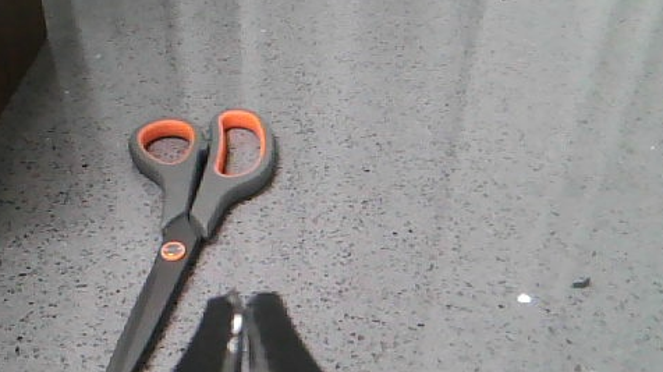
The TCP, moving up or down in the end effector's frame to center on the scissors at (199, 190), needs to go 58 millimetres down.
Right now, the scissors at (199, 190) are 211 millimetres from the gripper tips.
